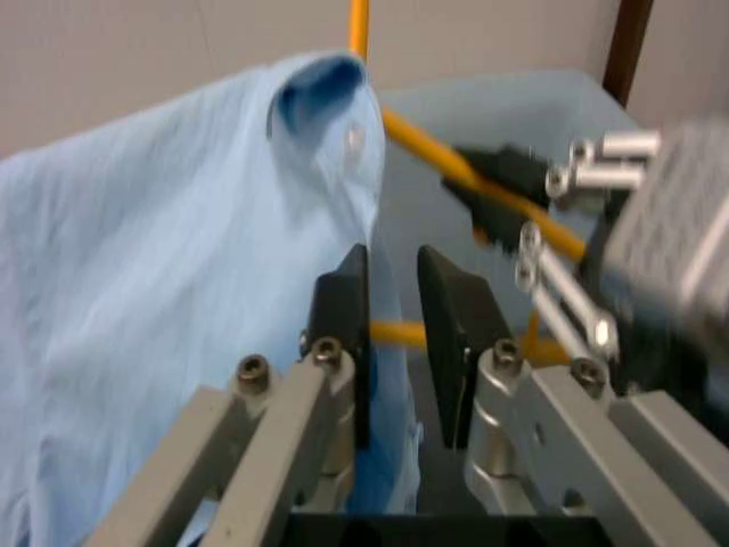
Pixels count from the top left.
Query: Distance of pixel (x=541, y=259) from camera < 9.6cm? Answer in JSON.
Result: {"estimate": false}
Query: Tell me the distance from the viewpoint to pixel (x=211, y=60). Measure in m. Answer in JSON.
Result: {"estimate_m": 0.565}
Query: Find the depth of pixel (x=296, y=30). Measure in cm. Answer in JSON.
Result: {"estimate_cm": 58.0}
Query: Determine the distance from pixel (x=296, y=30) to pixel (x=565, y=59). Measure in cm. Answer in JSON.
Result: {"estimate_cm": 51.7}
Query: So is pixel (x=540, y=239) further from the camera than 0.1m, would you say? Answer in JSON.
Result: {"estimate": true}
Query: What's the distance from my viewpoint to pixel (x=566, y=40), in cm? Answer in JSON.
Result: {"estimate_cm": 70.2}
